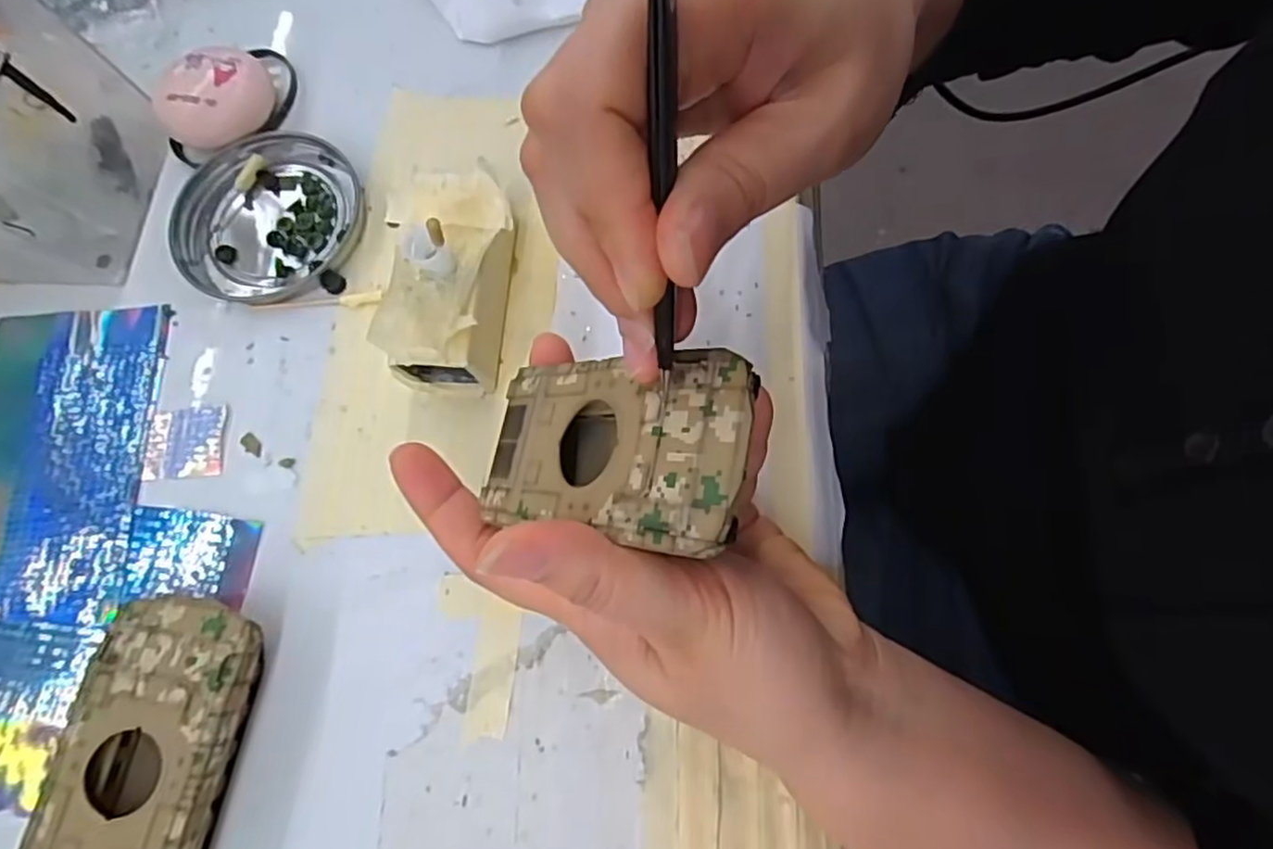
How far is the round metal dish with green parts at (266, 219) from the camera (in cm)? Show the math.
Opposite edges: (169, 220), (364, 220)
Real size ~ 8.4 cm
Size in pixels = 364 - 169 = 195 px
Focal length ~ 690 px
Depth = focal length * real size / size in pixels = 690 * 8.4 / 195 = 29.7 cm
